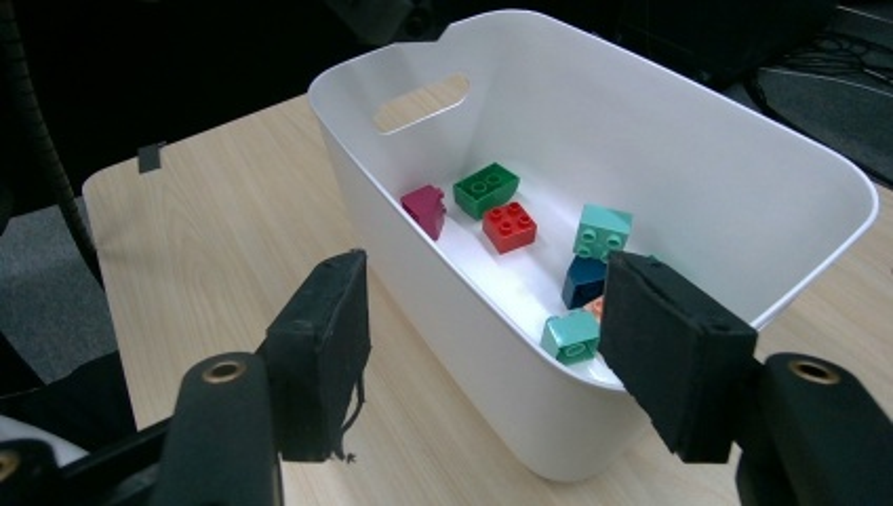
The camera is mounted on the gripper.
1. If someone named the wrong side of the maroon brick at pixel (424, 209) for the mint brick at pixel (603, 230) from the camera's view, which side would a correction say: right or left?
right
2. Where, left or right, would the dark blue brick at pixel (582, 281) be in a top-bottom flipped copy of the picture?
right
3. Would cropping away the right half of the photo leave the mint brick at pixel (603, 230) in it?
no
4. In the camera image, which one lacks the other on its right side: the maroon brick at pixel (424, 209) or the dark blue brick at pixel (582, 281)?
the dark blue brick
